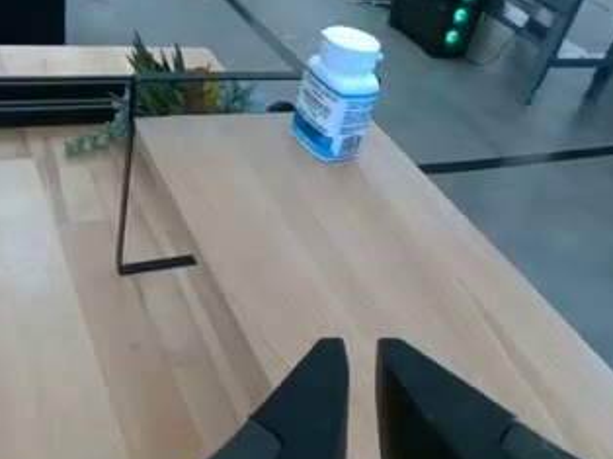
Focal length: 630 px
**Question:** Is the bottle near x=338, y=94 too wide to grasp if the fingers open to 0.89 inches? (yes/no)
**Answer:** Yes

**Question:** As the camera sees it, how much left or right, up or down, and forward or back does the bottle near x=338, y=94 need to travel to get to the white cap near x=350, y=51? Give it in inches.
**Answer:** 0.3 inches right, then 1.0 inches up, then 0.4 inches back

